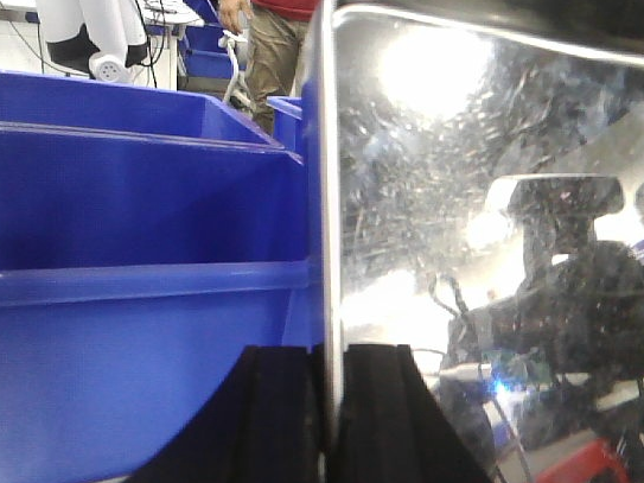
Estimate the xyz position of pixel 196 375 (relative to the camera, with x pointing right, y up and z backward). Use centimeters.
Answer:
(-9.0, -9.6, -42.4)

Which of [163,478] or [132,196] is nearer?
[163,478]

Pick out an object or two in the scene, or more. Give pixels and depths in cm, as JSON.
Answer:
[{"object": "silver tray", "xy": [509, 192], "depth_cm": 20.1}, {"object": "blue bin", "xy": [119, 253], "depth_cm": 64.5}]

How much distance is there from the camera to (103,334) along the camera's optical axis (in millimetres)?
373

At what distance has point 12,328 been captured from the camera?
33.7 centimetres

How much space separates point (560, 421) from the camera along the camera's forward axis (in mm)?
216

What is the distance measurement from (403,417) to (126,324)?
12.44 inches

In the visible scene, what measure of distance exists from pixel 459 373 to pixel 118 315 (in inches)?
9.69

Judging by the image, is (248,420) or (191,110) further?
(191,110)

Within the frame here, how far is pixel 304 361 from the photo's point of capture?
0.369 feet

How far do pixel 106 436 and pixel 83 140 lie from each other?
0.29 m

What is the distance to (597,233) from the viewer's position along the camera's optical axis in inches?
8.67

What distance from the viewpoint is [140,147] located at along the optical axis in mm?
589

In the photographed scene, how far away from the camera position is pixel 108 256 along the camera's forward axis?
642 millimetres

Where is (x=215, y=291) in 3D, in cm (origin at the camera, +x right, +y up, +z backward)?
(-7.2, -3.4, -39.7)

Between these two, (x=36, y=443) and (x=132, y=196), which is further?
(x=132, y=196)

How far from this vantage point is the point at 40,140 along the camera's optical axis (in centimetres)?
54.2

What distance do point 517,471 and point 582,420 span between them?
0.110ft
